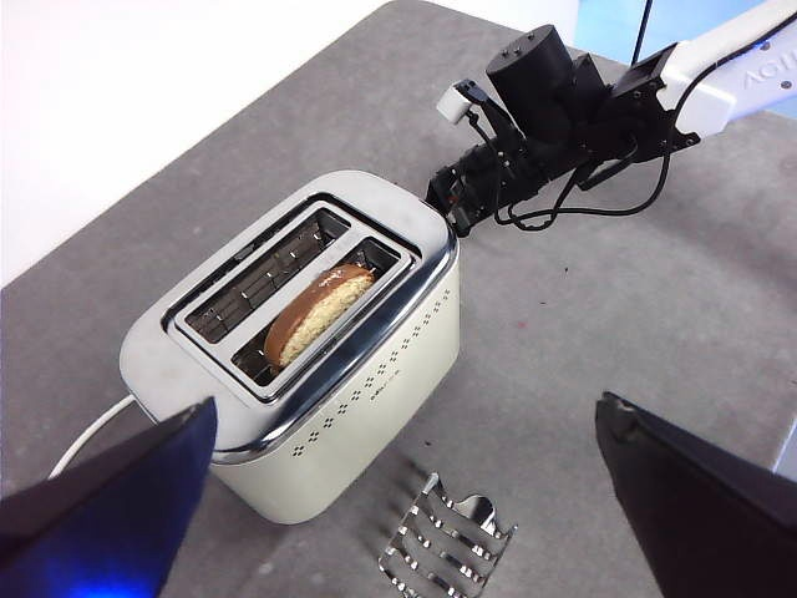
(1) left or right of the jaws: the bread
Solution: left
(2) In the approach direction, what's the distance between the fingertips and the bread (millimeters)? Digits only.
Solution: 272
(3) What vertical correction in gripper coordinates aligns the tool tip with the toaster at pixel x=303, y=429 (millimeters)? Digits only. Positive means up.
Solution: -136
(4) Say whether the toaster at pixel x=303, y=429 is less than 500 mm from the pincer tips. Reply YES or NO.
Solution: YES
